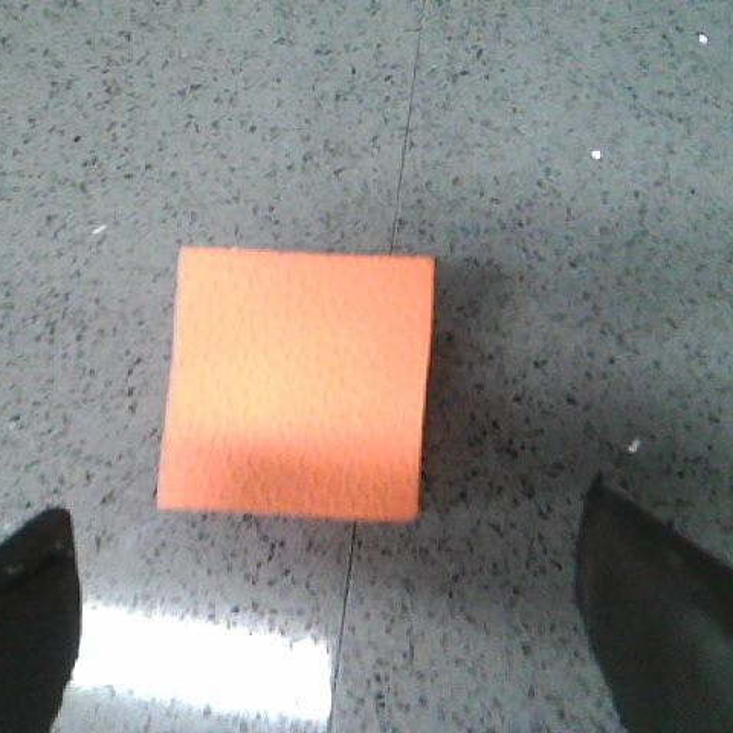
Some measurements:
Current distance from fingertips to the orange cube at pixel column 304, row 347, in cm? 6.4 cm
